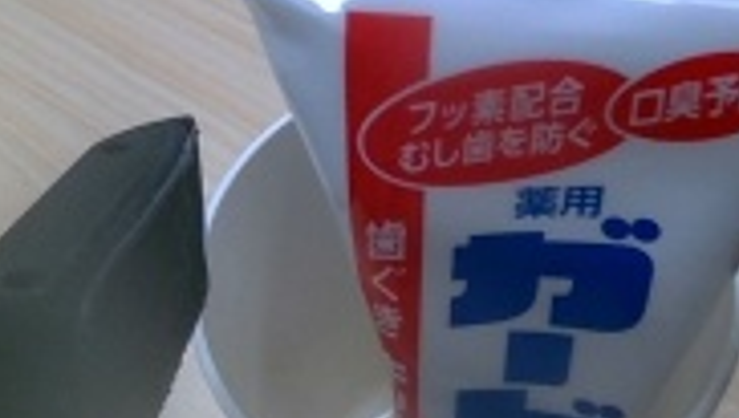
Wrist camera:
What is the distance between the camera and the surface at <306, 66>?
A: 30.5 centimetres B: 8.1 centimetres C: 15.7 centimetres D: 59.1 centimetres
B
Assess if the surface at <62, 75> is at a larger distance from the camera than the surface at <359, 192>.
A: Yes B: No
A
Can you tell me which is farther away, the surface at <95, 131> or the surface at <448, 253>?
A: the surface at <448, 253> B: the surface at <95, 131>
B
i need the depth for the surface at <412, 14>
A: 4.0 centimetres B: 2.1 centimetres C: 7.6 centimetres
C
